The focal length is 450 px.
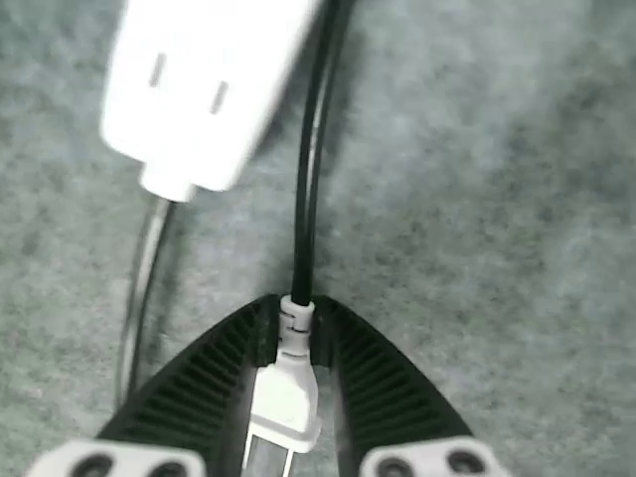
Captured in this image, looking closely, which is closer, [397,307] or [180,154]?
[180,154]

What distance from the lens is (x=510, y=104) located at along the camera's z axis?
0.108m

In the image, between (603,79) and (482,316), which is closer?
(603,79)

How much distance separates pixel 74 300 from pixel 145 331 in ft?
0.070

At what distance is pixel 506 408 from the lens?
139 millimetres

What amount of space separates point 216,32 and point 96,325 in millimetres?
89

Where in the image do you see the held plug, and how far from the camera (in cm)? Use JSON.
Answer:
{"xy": [283, 398], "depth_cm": 12.7}

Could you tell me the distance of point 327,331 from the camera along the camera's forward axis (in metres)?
0.114

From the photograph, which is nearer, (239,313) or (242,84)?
(242,84)

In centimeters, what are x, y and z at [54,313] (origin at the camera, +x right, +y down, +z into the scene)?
(-7.3, 2.3, 12.8)

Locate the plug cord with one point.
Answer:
(309, 179)

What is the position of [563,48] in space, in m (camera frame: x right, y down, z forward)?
(0.058, -0.043, 0.104)

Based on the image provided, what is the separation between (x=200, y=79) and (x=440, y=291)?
82 millimetres

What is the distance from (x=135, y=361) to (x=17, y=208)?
0.172ft

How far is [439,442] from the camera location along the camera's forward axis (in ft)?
0.248

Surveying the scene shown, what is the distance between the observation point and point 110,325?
0.131 m

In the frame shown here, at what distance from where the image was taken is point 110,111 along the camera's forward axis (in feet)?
0.318

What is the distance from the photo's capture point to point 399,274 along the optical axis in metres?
0.124

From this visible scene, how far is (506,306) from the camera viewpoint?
0.415ft
